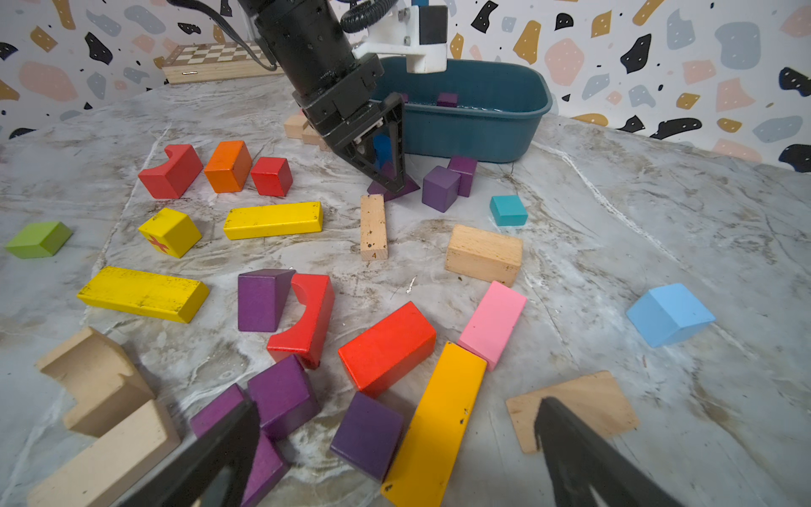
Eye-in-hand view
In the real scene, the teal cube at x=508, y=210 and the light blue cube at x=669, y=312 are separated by 14 cm, point to point.
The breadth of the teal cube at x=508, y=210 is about 3 cm.
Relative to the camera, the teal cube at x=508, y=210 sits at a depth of 29 cm.
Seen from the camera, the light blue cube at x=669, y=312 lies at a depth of 19 cm.
